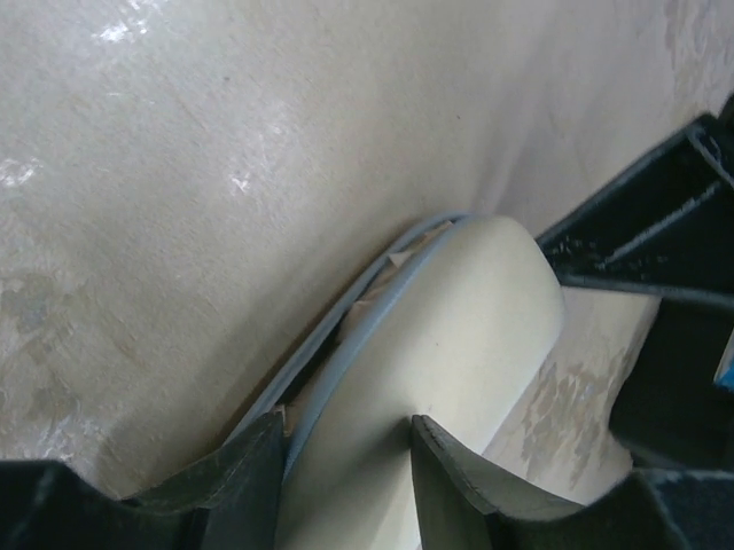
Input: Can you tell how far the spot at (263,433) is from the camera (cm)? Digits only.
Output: 11.1
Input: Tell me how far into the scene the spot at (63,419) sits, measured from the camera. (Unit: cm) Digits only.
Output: 13.6
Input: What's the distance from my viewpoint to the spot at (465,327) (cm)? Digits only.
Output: 16.8
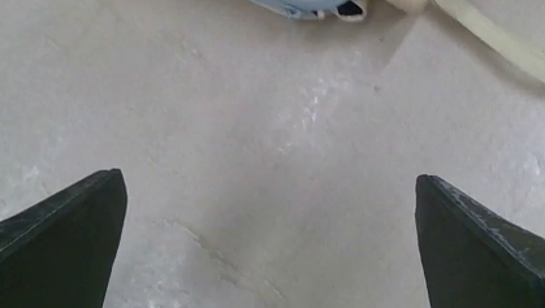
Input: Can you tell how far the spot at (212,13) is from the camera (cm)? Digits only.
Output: 24.6
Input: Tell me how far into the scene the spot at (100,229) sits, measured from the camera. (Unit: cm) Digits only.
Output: 13.6
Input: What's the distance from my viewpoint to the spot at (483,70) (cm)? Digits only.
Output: 24.0
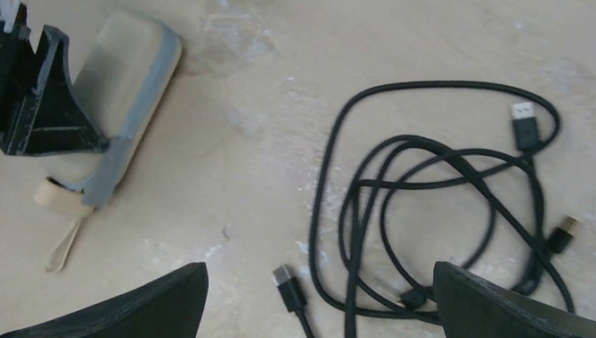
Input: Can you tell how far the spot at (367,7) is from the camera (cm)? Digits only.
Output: 37.3
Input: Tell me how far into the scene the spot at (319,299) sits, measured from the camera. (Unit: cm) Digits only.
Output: 35.2
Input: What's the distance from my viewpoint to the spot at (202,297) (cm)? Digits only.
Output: 14.2
